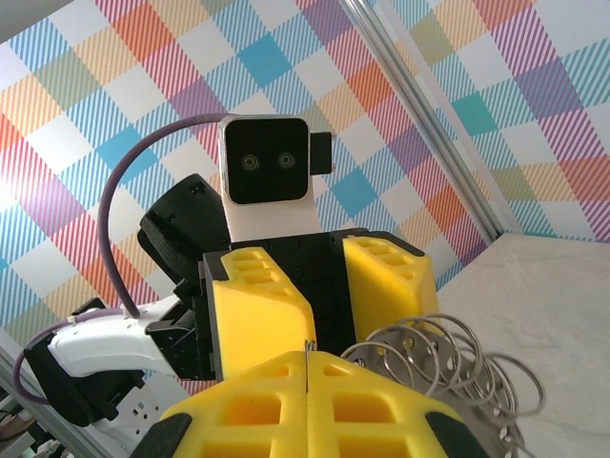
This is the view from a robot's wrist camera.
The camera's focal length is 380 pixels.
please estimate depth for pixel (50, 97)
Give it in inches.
28.2 in.
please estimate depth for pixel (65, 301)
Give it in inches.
29.4 in.
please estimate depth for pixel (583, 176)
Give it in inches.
25.5 in.
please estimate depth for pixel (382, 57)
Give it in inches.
33.5 in.
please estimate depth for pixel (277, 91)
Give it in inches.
32.1 in.
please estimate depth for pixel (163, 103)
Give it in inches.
30.1 in.
